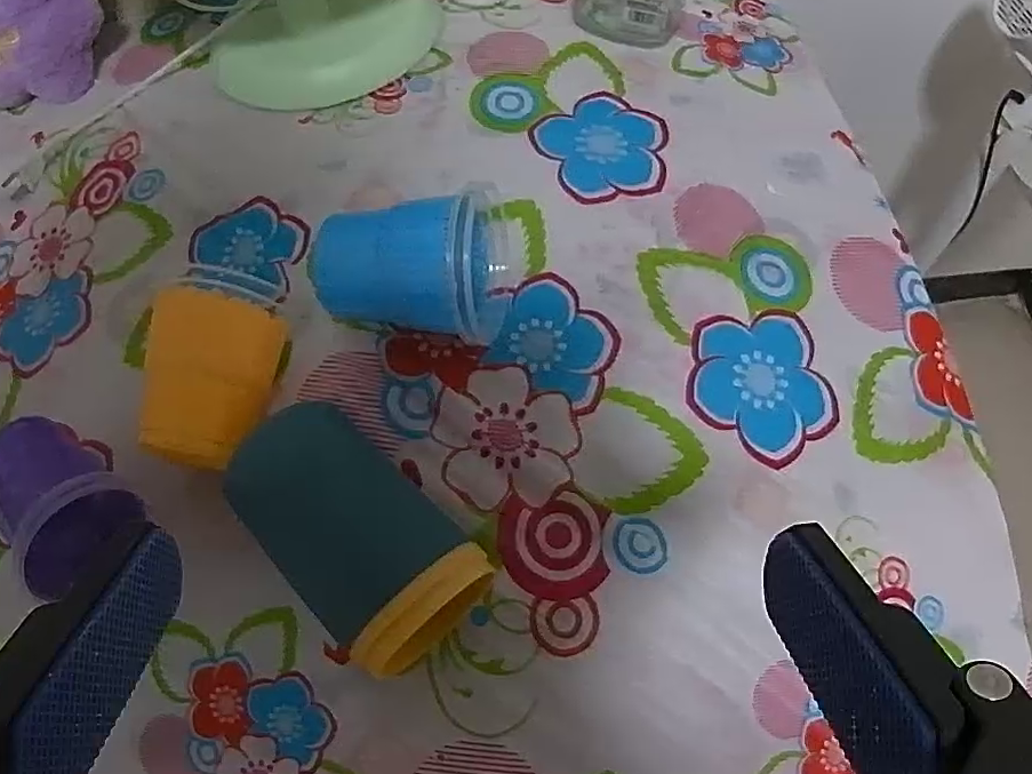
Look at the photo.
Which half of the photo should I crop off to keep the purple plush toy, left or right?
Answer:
right
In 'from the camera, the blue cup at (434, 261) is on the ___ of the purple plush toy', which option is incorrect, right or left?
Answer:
left
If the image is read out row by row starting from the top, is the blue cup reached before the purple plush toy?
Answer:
no
